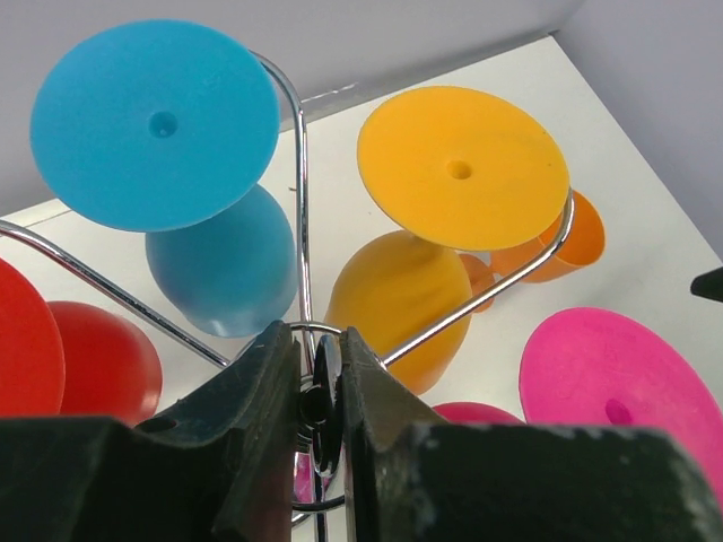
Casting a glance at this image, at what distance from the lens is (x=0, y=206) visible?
0.442 m

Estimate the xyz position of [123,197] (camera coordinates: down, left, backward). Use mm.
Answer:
(-22, 71, -142)

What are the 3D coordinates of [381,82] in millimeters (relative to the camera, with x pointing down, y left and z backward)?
(-255, -26, -668)

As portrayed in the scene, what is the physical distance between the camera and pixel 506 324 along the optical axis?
1.968ft

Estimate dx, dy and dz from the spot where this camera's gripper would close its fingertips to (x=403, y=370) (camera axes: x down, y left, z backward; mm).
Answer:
(33, -34, -103)

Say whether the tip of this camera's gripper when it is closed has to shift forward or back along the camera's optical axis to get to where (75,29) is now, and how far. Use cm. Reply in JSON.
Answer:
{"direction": "forward", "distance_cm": 18.3}

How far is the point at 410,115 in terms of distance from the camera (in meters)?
0.186

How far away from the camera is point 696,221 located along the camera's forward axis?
2.727 ft

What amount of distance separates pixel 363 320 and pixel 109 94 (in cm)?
14.6

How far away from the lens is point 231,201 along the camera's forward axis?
0.142 metres

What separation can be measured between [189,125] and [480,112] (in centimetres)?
10.6

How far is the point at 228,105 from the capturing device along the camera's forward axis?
0.509ft

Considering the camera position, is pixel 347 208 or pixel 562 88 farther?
pixel 562 88

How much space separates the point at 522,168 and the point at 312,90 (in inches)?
18.86

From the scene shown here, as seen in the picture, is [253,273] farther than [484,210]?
Yes

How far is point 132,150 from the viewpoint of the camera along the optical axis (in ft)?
0.487

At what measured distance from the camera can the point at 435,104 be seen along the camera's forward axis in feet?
0.619

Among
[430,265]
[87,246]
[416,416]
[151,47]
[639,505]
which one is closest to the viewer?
[639,505]

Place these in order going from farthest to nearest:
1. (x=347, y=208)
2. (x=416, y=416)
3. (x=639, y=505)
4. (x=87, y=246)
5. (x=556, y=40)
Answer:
(x=556, y=40) > (x=347, y=208) > (x=87, y=246) > (x=416, y=416) > (x=639, y=505)

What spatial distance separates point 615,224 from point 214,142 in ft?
2.355

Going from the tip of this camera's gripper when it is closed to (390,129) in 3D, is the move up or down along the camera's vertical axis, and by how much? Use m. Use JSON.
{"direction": "up", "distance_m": 0.071}

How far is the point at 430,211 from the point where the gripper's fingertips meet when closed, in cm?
5.5

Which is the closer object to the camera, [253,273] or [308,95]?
[253,273]

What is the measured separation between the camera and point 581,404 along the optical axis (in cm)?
15.6

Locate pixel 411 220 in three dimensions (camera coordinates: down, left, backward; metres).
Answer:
(-0.017, -0.016, -0.165)

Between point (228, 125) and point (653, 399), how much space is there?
16.1 centimetres

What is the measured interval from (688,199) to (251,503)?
0.952m
